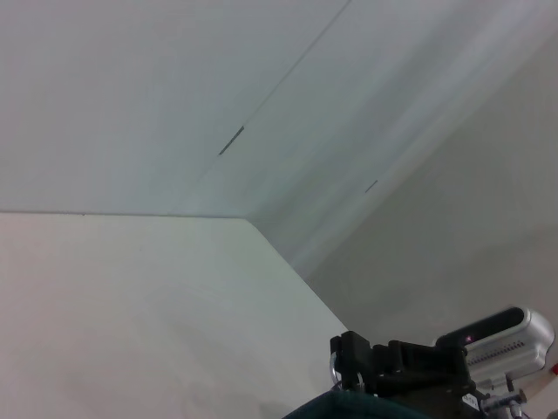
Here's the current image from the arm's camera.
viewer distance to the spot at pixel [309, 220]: 112.7 cm
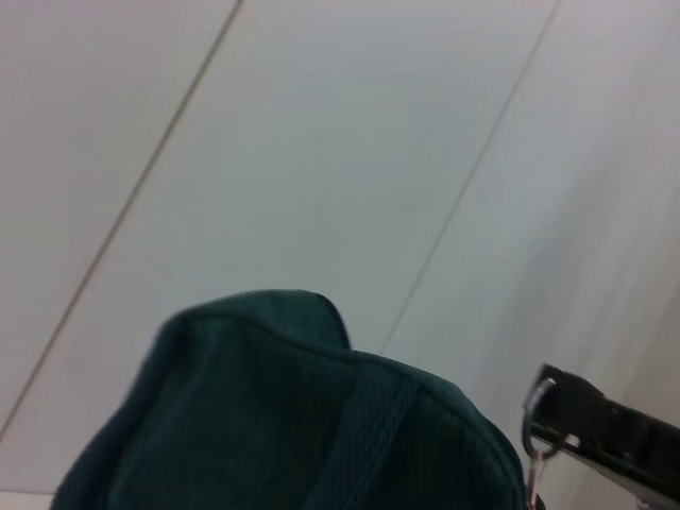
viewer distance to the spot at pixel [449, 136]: 67.2 cm
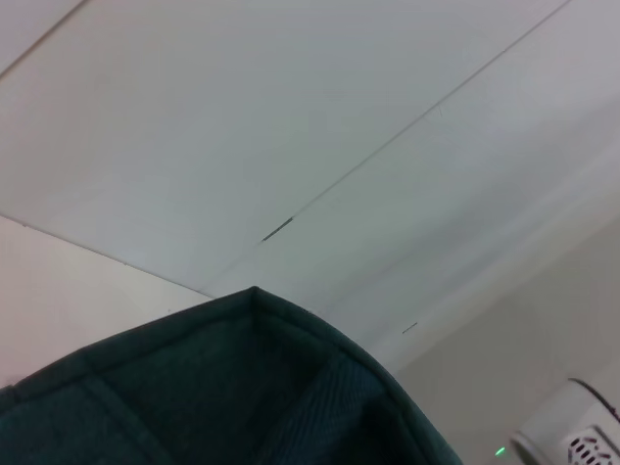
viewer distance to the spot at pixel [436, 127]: 71.3 cm
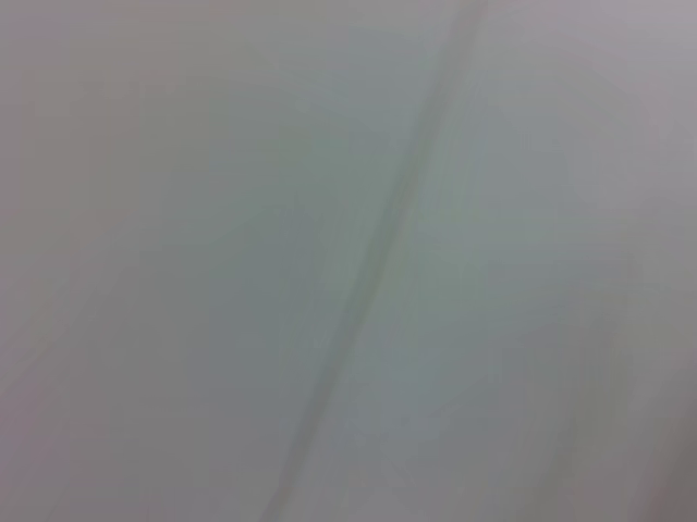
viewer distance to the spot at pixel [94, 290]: 33.9 cm
